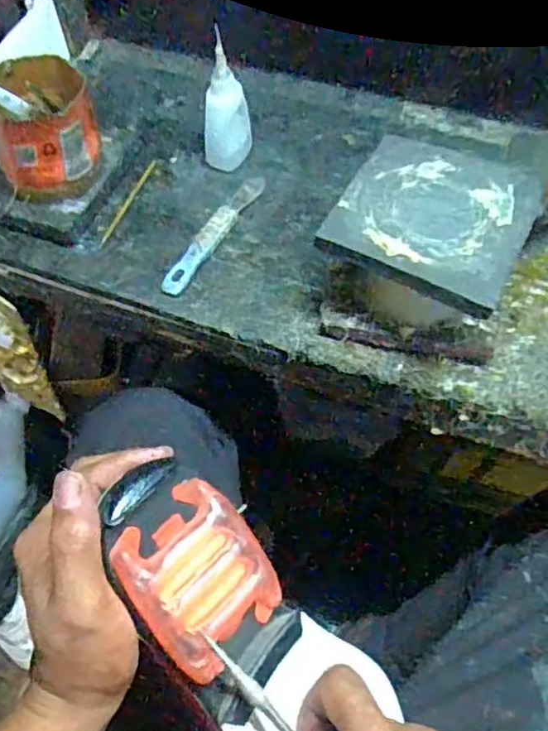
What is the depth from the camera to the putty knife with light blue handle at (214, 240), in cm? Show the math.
Edge pixels: (258, 177), (164, 294)
Actual span parallel to the image plane ≈ 11.7 cm
Apparent span = √((258 − 164)² + (294 − 177)²) = 150 px
Focal length ≈ 640 px
Distance from the camera = focal length × actual span ÷ apparent span = 640 × 11.7 ÷ 150 = 49.9 cm
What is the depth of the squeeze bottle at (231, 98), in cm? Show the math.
Edge pixels: (217, 25), (216, 170)
Actual span parallel to the image plane ≈ 11.4 cm
Apparent span = √((217 − 216)² + (170 − 25)²) = 145 px
Distance from the camera = focal length × actual span ÷ apparent span = 640 × 11.4 ÷ 145 = 50.3 cm
